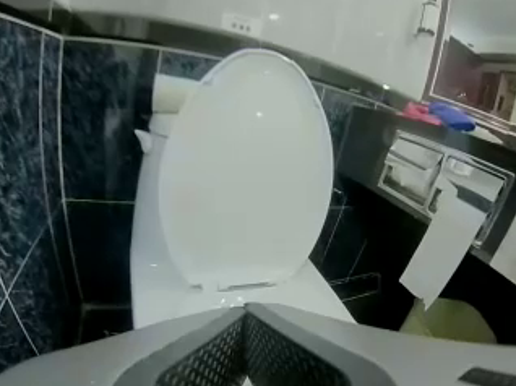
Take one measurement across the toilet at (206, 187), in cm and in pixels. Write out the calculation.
True span ~ 41.1 cm
Edge pixels: (139, 190), (332, 183)
Span in pixels = sqrt((332 - 139)**2 + (190 - 183)**2) = 193 px
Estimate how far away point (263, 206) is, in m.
0.467
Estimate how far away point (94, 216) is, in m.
0.623
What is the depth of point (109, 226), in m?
0.650
